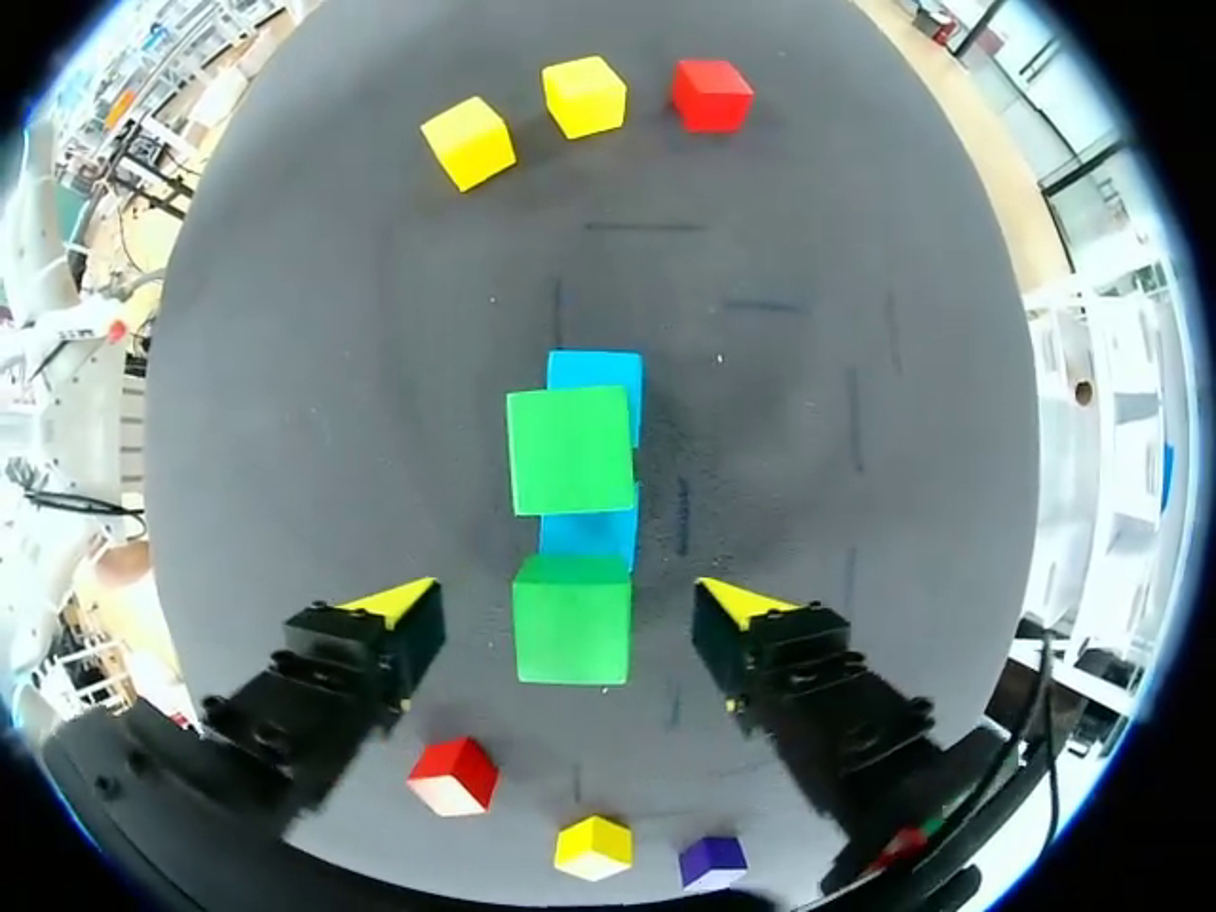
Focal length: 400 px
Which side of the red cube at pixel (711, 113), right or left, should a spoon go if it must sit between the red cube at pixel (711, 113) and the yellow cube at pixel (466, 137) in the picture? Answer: Left
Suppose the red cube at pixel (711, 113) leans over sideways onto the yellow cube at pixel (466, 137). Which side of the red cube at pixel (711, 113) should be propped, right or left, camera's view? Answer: Left
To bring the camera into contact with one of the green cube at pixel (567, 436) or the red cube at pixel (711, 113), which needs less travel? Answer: The green cube
